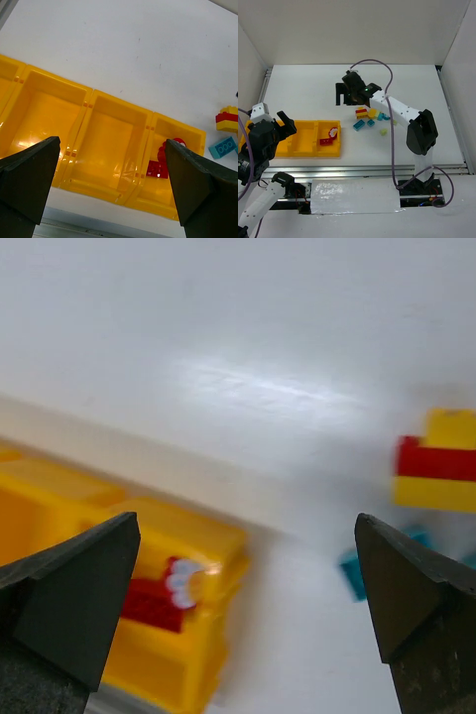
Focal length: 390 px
| the red legos @ (152, 603) to pixel (309, 337) depth separation | 6 cm |
| pixel (16, 271) to pixel (75, 528) depth separation | 7 cm |
| pixel (204, 673) to pixel (463, 698) depth separation | 21 cm |
| distance from pixel (463, 698) to pixel (80, 521) | 26 cm |
| pixel (144, 304) observed depth | 32 cm |
| depth of pixel (80, 521) | 28 cm |
